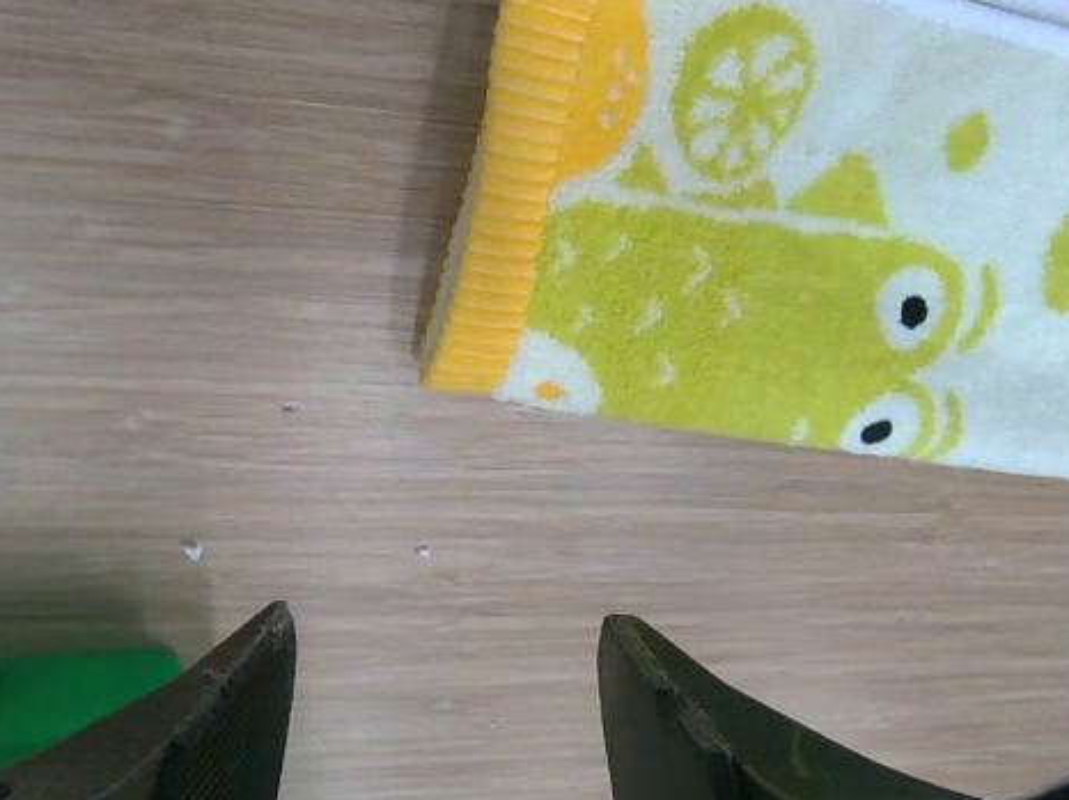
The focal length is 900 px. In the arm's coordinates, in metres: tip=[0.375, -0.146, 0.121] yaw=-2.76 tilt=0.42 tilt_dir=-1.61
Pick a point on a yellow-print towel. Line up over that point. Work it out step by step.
Yellow-print towel: at (877, 207)
Where the gripper would land: (386, 397)
Offset right in the image ≈ 0.123 m
Offset up in the image ≈ 0.049 m
Image right, in the arm's axes = (cos(yaw), sin(yaw)) = (cos(-2.76), sin(-2.76)) = (-0.928, -0.372)
Image up, in the arm's axes = (-sin(yaw), cos(yaw)) = (0.372, -0.928)
Move = offset right × image right + offset up × image up = 0.123 × (-0.928, -0.372) + 0.049 × (0.372, -0.928) = (-0.096, -0.091) m
New position = tip + move = (0.375, -0.146) + (-0.096, -0.091) = (0.279, -0.237) m
Distance to move = √((-0.096)² + (-0.091)²) = 0.132 m
Lined up before moving (within 0.02 m)? 0.132 ≥ 0.02, so no
